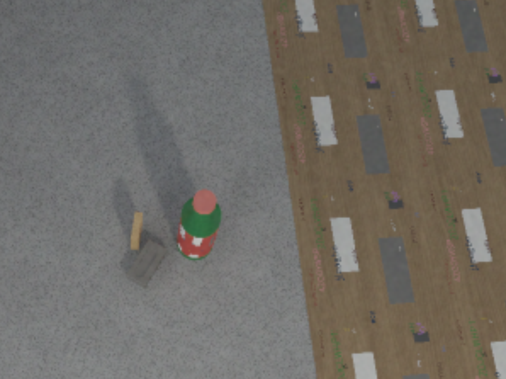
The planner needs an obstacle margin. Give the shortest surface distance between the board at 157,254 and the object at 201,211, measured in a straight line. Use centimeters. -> 2
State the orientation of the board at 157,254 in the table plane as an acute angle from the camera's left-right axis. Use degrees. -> 62
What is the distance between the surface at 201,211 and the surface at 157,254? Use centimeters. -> 17
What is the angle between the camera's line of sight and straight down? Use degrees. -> 24
